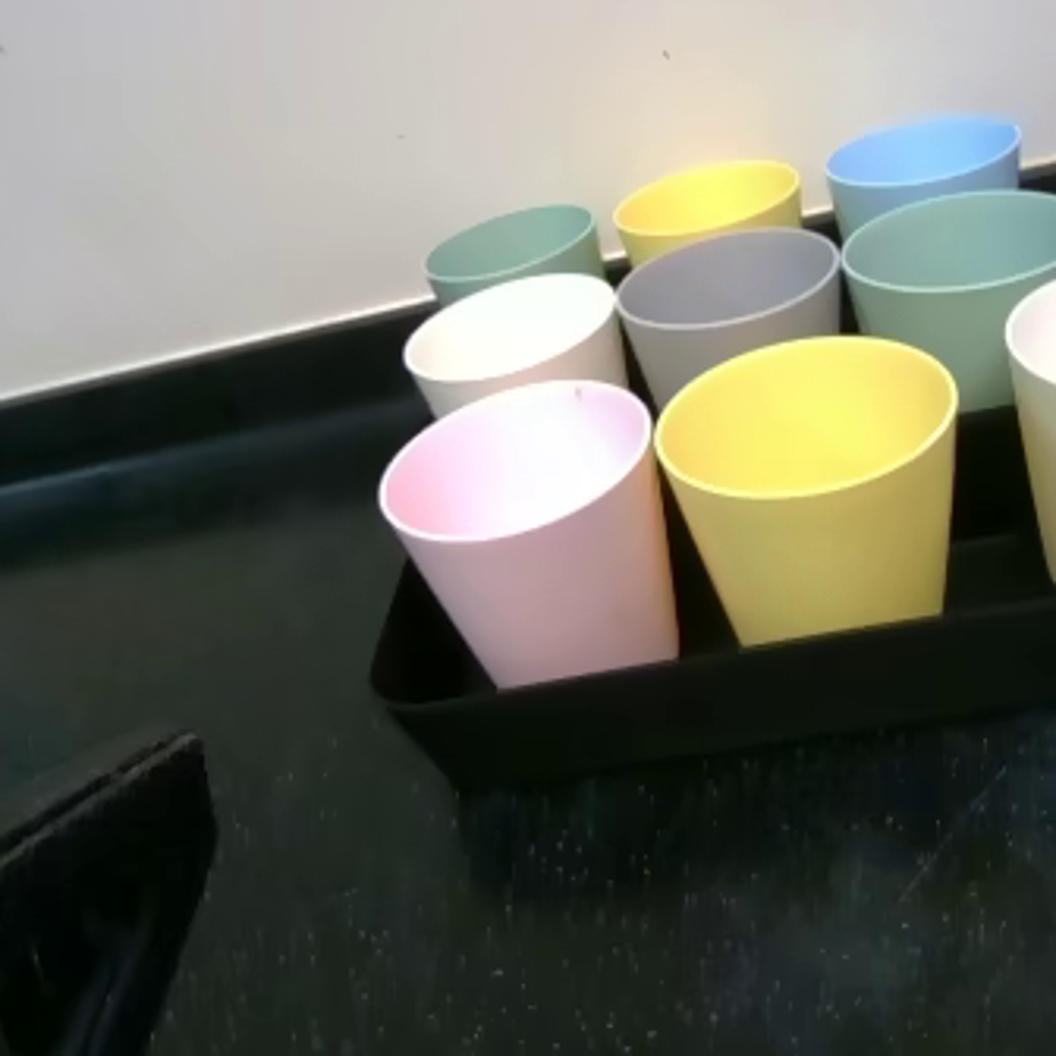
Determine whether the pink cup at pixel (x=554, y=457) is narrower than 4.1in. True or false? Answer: true
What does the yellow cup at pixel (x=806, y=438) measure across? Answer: 2.6in
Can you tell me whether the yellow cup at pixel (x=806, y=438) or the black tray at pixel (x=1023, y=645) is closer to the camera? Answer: the black tray
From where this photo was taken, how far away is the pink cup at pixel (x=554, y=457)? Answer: 11.9in
